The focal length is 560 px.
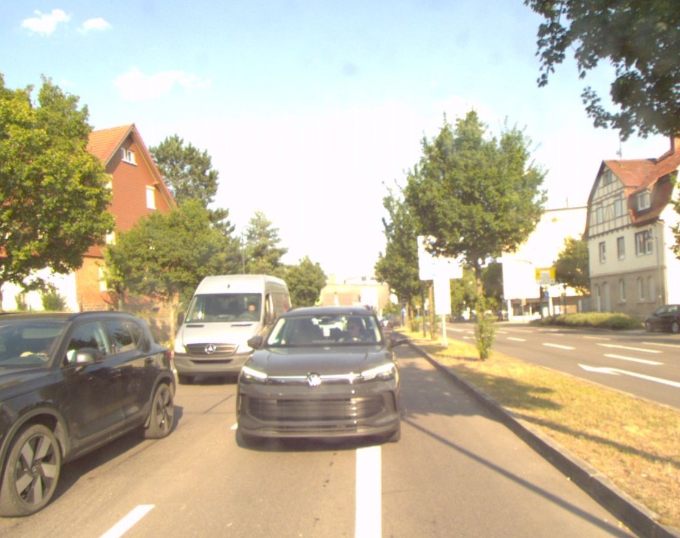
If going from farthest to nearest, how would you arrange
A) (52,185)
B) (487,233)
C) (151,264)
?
(151,264), (52,185), (487,233)

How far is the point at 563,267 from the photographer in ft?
169

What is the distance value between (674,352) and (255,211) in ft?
138

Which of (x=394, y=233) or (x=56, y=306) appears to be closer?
(x=394, y=233)

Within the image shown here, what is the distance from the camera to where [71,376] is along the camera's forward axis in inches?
226

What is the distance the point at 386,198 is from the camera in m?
25.9

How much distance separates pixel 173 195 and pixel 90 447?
3897 centimetres

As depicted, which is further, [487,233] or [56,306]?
[56,306]

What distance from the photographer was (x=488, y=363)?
1422 cm

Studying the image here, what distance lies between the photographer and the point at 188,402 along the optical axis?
431 inches

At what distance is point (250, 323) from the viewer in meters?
12.8

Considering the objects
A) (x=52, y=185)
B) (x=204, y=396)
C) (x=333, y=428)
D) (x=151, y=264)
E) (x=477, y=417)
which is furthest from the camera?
(x=151, y=264)

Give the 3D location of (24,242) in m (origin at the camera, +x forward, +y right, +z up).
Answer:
(18.97, -10.33, 0.82)

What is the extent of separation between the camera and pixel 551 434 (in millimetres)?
6311

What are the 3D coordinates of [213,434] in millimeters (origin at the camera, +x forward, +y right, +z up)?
(7765, -1762, -2347)

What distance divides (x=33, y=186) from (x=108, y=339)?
11.6 meters

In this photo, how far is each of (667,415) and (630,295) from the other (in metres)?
33.5

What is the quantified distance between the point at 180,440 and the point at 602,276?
4099 cm

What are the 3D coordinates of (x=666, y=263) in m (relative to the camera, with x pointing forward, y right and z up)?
(32.91, 19.75, 0.28)

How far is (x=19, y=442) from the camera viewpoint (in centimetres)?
432

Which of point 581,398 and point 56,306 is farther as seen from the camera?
point 56,306

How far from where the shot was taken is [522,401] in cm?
868

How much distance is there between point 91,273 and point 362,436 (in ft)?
108
